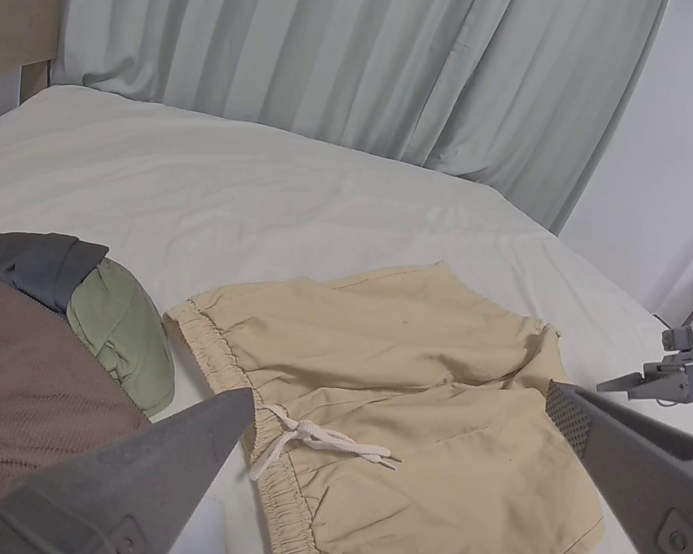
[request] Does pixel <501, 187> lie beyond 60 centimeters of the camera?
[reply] Yes
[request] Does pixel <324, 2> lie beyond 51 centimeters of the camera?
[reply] Yes
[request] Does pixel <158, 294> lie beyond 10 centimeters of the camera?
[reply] Yes
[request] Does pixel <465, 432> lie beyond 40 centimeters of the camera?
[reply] No
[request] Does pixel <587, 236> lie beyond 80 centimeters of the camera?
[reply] Yes
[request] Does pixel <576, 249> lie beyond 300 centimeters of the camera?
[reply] No
